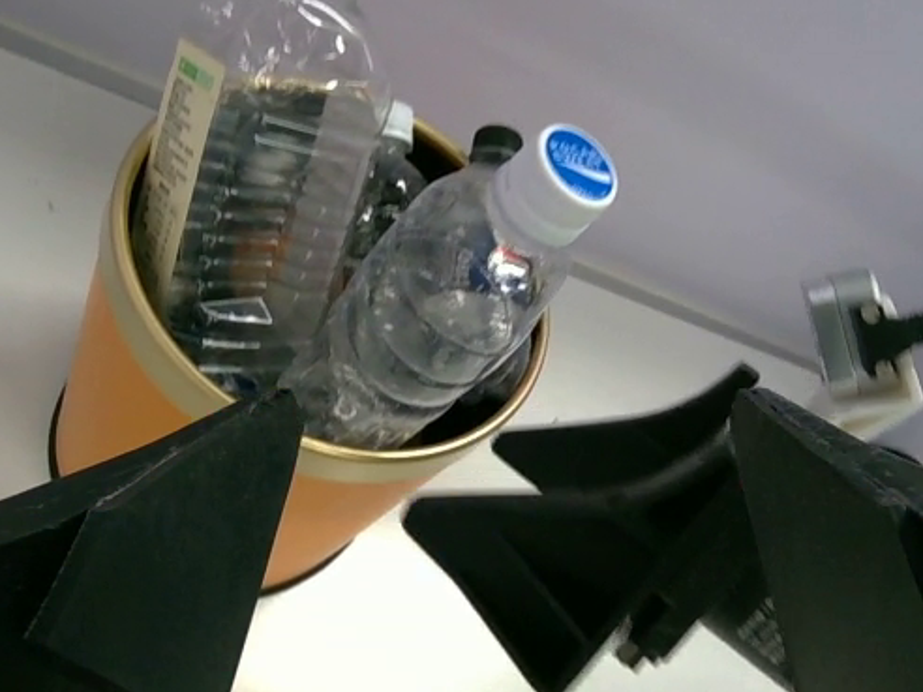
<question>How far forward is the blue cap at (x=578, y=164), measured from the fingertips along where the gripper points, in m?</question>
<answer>0.090</answer>
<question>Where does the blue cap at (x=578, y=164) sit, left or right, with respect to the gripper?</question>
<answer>right</answer>
